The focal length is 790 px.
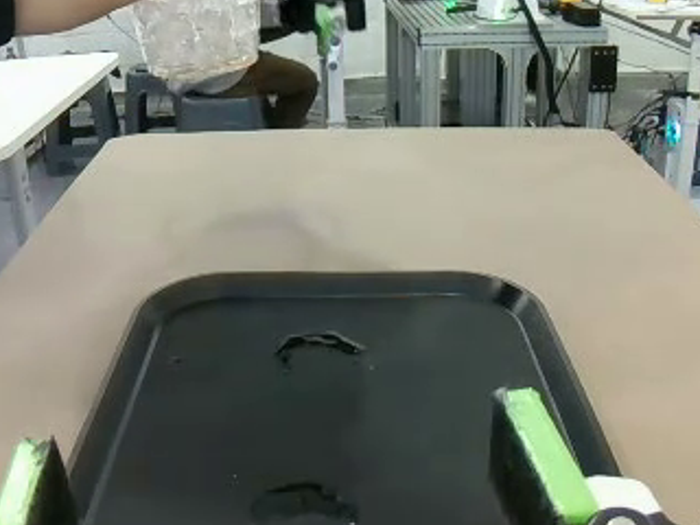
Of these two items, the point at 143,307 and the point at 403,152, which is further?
the point at 403,152

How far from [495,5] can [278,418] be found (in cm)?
213.0

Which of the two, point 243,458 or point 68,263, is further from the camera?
point 68,263

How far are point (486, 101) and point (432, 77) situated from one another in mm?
304

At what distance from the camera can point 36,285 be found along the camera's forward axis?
0.56m

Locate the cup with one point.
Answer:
(202, 14)

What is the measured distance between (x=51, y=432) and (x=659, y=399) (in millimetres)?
347

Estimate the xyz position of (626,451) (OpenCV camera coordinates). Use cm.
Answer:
(14.9, 10.2, 40.1)

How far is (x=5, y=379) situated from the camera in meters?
0.45

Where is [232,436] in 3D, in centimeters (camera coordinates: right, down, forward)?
(-6.1, 9.3, 41.2)

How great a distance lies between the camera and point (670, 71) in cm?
265.4

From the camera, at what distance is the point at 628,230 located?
0.65m

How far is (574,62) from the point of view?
236.0 cm

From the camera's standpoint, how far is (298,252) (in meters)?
0.61

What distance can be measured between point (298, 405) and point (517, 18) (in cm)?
209.1

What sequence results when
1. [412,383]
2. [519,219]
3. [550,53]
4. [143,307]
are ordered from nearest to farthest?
[412,383], [143,307], [519,219], [550,53]

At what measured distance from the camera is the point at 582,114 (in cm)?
242.4

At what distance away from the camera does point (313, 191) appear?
2.364 feet
